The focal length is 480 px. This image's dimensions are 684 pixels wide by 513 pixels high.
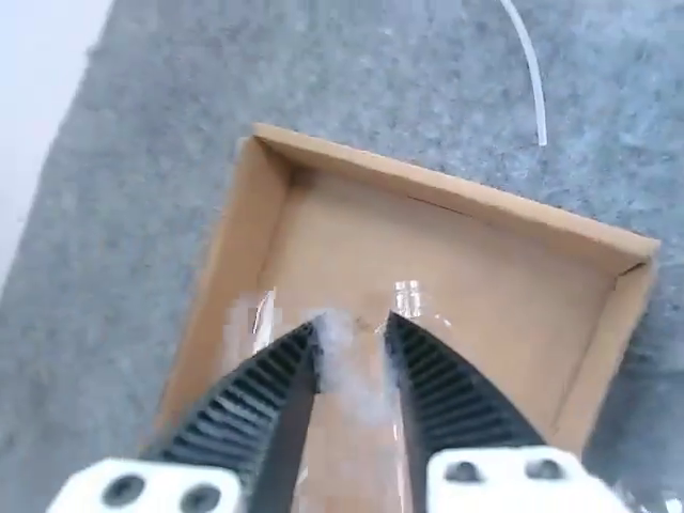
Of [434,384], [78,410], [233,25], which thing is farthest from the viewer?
[78,410]

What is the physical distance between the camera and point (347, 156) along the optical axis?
0.185 meters

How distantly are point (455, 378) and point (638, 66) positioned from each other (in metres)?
0.162

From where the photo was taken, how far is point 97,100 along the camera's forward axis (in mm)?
285

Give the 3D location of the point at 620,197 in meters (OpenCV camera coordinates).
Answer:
(0.111, -0.023, 0.192)

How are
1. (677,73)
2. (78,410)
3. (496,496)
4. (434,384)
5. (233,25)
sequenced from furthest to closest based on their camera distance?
(78,410) → (233,25) → (677,73) → (434,384) → (496,496)

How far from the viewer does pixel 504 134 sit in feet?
0.678

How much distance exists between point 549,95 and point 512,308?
90mm

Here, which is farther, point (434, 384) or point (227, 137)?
point (227, 137)

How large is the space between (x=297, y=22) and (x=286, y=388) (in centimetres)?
20.0

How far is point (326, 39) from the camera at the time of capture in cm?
23.6

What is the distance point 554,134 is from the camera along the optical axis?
200 millimetres

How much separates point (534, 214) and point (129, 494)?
13.5 centimetres

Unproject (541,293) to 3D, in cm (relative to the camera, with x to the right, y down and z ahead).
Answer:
(8.3, 1.5, 19.9)

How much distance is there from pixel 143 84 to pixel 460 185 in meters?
0.199

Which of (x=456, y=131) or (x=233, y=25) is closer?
(x=456, y=131)

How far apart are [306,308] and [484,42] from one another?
14.5cm

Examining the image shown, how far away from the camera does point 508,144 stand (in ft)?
0.677

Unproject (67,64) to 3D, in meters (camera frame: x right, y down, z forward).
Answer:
(-0.162, -0.114, 0.287)

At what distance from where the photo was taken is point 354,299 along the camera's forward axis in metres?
0.227

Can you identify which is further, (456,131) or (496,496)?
(456,131)

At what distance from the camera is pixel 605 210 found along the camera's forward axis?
19.3 centimetres

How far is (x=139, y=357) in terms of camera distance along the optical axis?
27.0 centimetres
